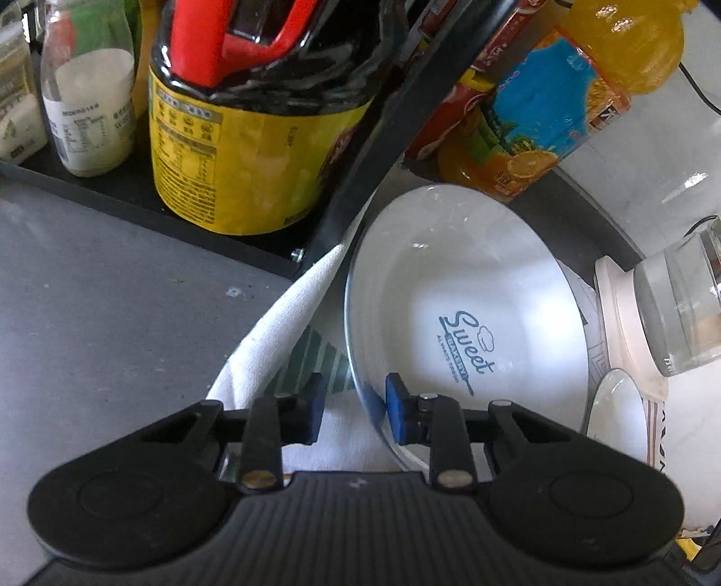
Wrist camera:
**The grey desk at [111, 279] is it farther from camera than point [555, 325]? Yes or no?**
no

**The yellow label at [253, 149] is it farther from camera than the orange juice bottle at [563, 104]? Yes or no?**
no

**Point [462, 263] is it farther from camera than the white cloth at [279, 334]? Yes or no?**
yes

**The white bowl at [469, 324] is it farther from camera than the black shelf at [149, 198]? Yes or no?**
yes

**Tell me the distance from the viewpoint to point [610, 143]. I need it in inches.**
9.7 inches

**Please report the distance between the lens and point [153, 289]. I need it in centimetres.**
15.2 centimetres

